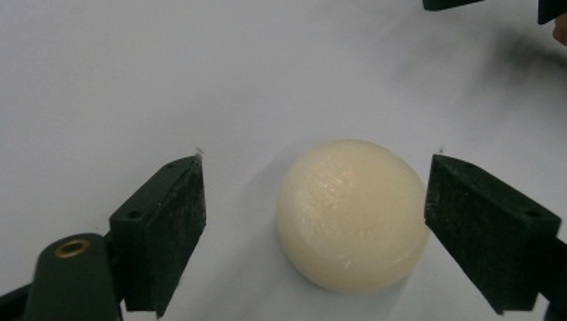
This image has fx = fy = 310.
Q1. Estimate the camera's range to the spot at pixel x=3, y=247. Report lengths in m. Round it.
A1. 0.14 m

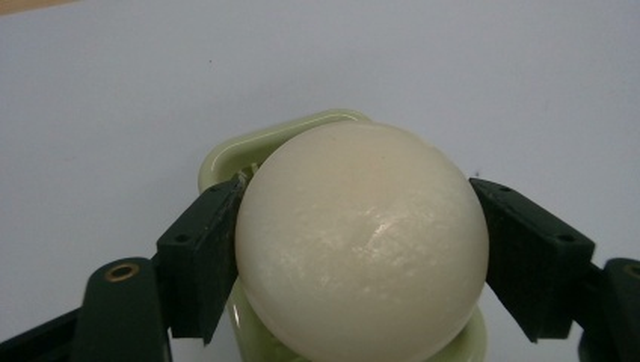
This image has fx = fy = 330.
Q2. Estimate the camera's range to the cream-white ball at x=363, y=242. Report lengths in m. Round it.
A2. 0.07 m

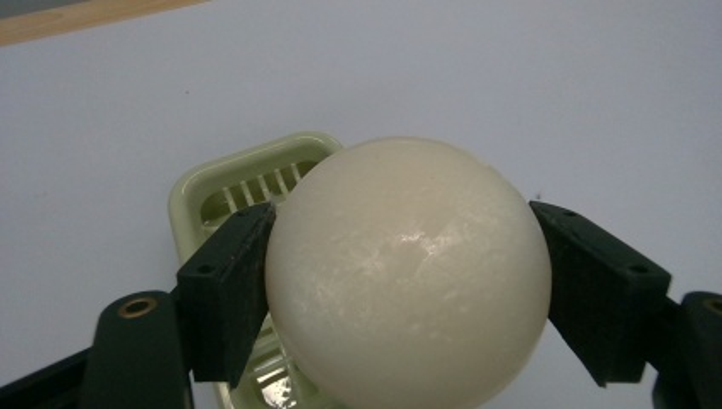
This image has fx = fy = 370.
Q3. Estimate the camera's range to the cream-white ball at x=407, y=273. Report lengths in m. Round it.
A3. 0.07 m

